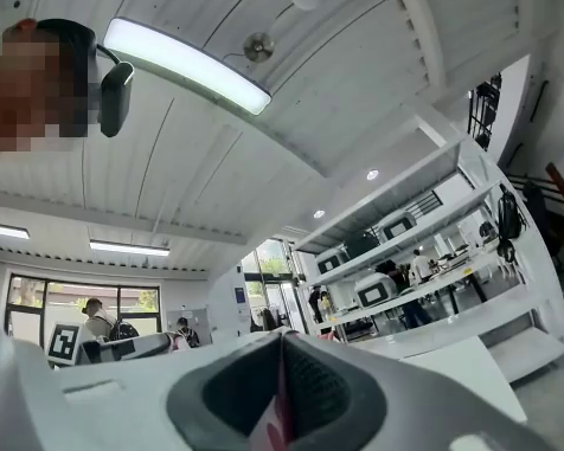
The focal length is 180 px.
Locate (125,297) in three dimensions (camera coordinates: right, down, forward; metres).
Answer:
(-3.655, 1.588, 3.138)

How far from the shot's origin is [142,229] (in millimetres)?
2257

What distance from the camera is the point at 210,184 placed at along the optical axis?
2297mm

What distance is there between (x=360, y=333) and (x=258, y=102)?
2.88m

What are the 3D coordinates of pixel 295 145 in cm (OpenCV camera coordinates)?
(16.9, -101.4, 216.8)

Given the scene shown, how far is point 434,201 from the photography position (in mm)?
5876

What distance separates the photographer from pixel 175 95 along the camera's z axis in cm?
115.0

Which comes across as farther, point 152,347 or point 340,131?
point 340,131

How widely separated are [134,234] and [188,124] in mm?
2241

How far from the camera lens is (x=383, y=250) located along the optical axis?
52.05 inches

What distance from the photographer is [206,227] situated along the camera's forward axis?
3058 mm

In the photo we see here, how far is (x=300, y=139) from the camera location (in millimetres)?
2110

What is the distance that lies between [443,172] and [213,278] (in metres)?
4.99

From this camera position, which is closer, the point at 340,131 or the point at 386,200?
the point at 386,200

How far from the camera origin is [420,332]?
119.8 centimetres

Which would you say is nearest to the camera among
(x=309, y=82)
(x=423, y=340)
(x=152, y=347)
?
(x=152, y=347)

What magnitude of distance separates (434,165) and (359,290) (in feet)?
4.31

